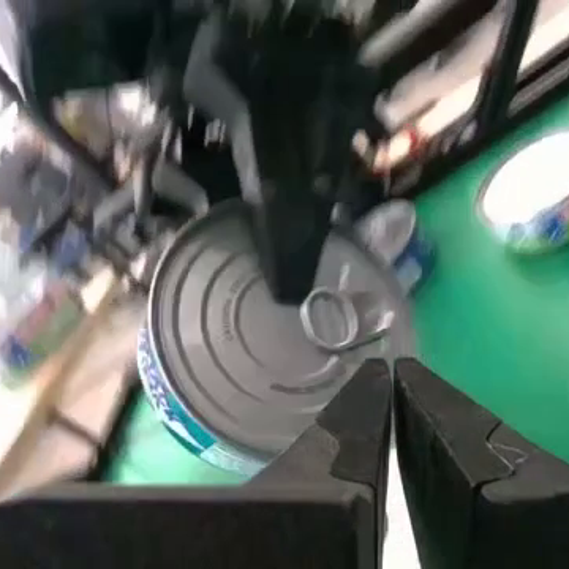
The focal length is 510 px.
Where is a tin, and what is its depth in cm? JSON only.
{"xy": [247, 361], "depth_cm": 14.8}
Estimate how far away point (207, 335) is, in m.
0.15
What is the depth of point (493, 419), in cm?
7.5
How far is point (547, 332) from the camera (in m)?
0.28
